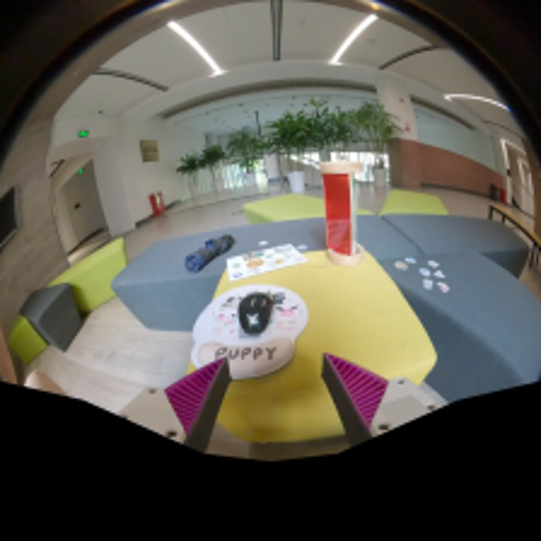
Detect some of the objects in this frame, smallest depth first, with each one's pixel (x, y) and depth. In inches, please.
1. black computer mouse: [254, 310]; 13.8 in
2. white mouse pad: [216, 332]; 14.4 in
3. red display tower: [339, 199]; 17.5 in
4. blue-gray ottoman: [155, 286]; 29.7 in
5. dark blue folded umbrella: [213, 247]; 30.2 in
6. green ottoman: [402, 201]; 46.9 in
7. green ottoman: [298, 206]; 50.4 in
8. green potted plant: [375, 124]; 121.8 in
9. green potted plant: [291, 134]; 128.8 in
10. framed wall picture: [148, 148]; 164.2 in
11. red fire extinguisher: [155, 199]; 182.7 in
12. green potted plant: [245, 148]; 216.3 in
13. green potted plant: [213, 155]; 216.7 in
14. green potted plant: [189, 167]; 219.4 in

